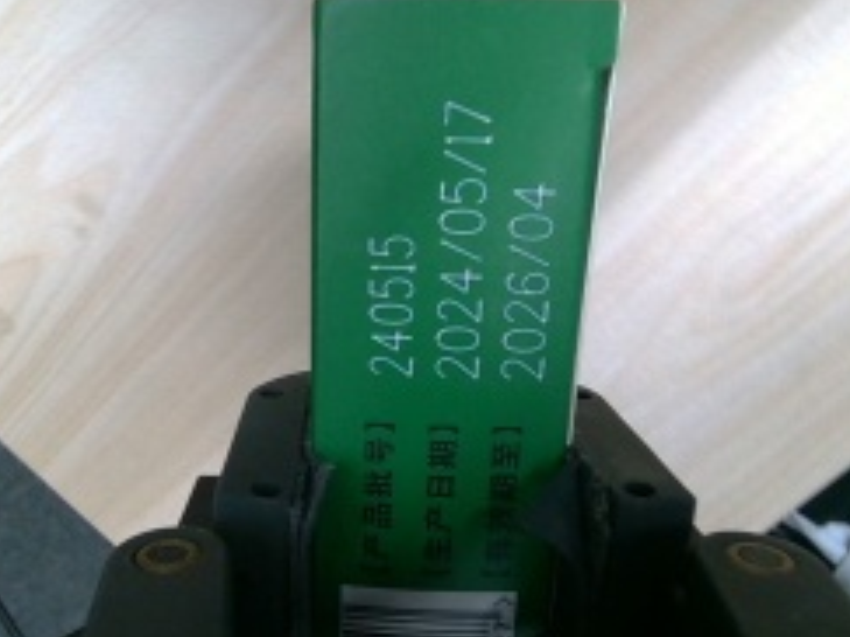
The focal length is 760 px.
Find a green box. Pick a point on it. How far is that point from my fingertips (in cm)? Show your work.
Where the fingertips would meet: at (417, 449), depth ≈ 11.4 cm
Green box: at (463, 78), depth ≈ 7.2 cm
Ahead = object depth - fingertip depth = 7.2 - 11.4 = -4.2 cm
Right of the fingertips ≈ 0.1 cm
Down from the fingertips ≈ -3.8 cm
Straight-line distance = sqrt(ahead^2 + right^2 + down^2) = sqrt((-4.2)^2 + 0.1^2 + (-3.8)^2) = 5.7 cm
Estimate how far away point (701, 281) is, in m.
0.237
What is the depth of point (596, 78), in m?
0.072
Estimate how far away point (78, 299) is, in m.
0.254
